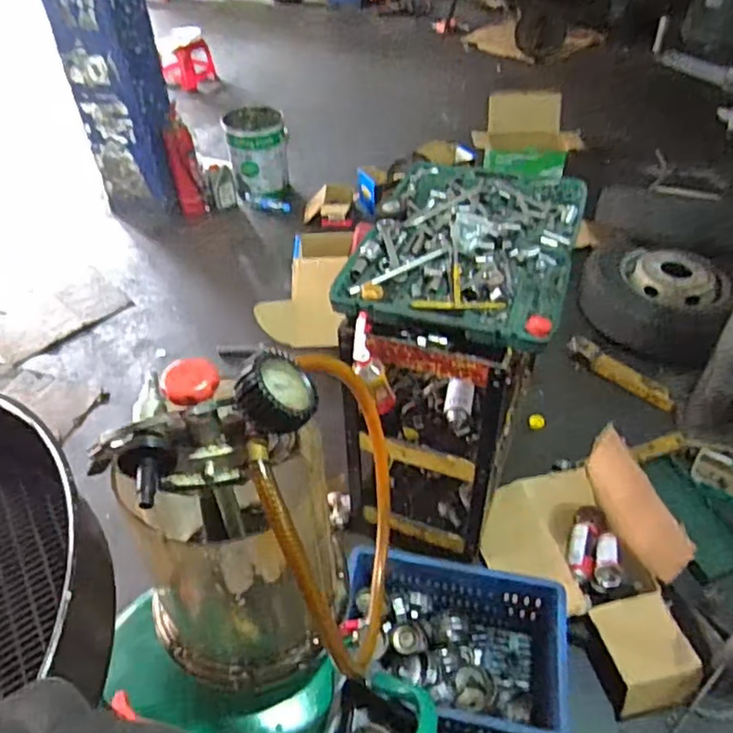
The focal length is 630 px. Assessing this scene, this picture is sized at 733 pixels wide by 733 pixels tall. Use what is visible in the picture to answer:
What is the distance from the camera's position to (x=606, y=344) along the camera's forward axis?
2.46 metres

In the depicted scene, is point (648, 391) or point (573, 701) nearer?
point (573, 701)

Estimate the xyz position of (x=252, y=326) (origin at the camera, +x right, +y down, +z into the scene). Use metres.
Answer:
(-0.463, -0.162, 2.573)

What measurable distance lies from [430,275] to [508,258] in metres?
0.19

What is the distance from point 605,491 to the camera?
182.4 centimetres

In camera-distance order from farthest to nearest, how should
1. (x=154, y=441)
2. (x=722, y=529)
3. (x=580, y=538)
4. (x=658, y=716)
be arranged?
(x=722, y=529)
(x=580, y=538)
(x=658, y=716)
(x=154, y=441)

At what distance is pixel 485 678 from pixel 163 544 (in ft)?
3.91

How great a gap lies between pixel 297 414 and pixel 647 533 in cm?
145.2

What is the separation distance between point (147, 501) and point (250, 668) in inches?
12.78

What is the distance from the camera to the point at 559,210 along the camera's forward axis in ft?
5.30

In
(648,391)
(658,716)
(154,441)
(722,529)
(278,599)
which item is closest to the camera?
(154,441)

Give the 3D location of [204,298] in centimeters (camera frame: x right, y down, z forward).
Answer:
(-70.4, -29.4, 275.1)

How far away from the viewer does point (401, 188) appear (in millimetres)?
1718

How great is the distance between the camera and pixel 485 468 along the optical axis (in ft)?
4.67

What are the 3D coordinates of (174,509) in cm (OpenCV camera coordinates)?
(-24.4, 18.2, 80.5)

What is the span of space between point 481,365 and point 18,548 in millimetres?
918

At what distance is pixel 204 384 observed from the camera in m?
0.53

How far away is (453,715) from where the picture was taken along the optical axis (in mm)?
1343

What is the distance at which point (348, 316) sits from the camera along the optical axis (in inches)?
52.61

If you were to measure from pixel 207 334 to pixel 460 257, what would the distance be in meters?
1.45

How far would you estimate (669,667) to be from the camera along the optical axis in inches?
61.04

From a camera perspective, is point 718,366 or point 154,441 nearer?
point 154,441

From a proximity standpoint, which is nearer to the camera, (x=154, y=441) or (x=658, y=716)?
(x=154, y=441)
